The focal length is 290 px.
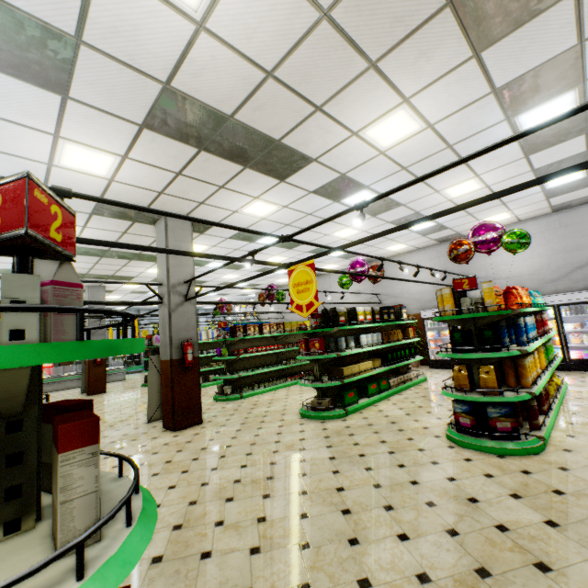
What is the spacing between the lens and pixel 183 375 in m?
6.76

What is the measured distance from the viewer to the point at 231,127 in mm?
4379

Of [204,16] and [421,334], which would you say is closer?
[204,16]

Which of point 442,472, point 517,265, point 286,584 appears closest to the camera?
point 286,584

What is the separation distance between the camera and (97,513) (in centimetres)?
87

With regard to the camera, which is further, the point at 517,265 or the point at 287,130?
the point at 517,265

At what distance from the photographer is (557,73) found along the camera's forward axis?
396cm

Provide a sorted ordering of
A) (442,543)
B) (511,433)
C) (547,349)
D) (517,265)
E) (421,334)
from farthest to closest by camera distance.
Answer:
(421,334), (517,265), (547,349), (511,433), (442,543)

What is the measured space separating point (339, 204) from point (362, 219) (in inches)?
167

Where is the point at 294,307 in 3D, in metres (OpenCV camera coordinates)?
(0.01, 0.20, 4.37)

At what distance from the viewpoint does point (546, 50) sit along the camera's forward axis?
3588 millimetres

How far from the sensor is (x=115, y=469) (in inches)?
187

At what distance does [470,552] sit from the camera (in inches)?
93.8

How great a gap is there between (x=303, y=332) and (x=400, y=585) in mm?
4776

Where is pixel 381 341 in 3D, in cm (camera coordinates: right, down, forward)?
(240, 129, 804)

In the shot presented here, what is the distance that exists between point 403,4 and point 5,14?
3.73 meters

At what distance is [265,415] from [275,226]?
5.11 m

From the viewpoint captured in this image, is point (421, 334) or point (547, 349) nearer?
point (547, 349)

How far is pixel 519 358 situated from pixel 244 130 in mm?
5404

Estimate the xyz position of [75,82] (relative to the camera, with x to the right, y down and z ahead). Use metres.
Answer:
(-2.53, -2.46, 3.41)

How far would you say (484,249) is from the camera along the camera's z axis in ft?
20.9

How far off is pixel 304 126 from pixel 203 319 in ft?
83.4

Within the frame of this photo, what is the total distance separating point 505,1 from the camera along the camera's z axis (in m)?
2.98
